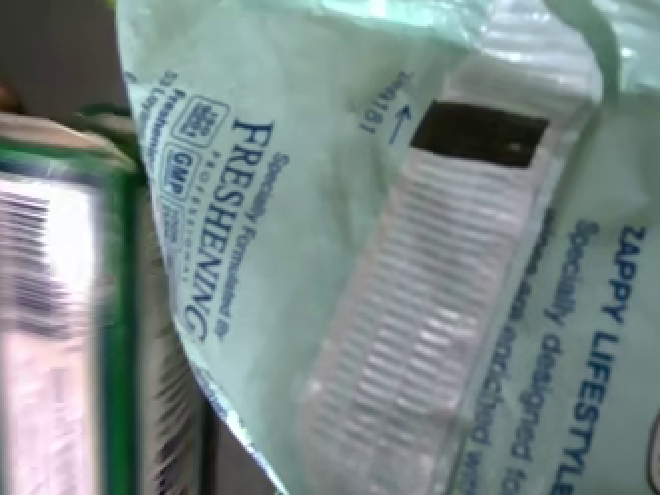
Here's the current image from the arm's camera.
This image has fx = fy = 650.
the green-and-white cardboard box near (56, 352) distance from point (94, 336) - 0.007 m
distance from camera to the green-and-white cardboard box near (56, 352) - 0.110 m
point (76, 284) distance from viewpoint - 0.105 m
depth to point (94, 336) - 0.108 m
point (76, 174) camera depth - 0.099 m
